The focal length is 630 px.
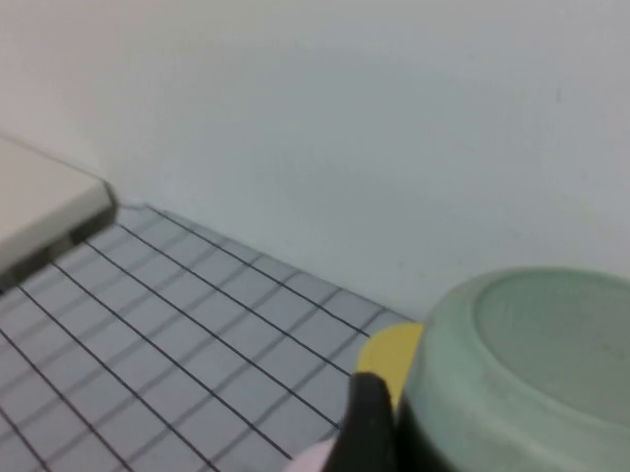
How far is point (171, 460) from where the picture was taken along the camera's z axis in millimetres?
441

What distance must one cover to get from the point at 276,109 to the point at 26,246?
0.358 m

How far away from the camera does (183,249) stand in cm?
64.6

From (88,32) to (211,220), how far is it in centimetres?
20.8

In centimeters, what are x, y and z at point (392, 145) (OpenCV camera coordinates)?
(5.4, -6.3, 44.0)

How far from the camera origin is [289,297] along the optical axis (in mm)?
573

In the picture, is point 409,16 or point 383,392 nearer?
point 383,392

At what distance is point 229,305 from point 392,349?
26.2 centimetres

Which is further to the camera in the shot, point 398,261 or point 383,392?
point 398,261

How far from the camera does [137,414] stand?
47.6cm

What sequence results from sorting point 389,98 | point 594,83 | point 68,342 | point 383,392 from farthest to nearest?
point 68,342 → point 389,98 → point 594,83 → point 383,392

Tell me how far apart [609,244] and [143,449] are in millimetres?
340

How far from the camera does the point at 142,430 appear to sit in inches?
18.23

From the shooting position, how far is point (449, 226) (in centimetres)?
45.4

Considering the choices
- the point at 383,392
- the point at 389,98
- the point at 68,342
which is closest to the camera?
the point at 383,392

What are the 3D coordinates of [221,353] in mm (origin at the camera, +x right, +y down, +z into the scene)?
(-77, 98, 519)

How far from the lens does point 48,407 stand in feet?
1.606

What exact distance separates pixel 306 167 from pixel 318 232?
0.069 m

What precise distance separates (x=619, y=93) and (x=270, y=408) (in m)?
0.313

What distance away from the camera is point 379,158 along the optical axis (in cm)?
45.6

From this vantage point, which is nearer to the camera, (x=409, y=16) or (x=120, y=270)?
(x=409, y=16)

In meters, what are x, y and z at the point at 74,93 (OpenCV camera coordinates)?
(-0.249, -0.148, 0.657)

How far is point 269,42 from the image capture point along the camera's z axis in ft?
1.478
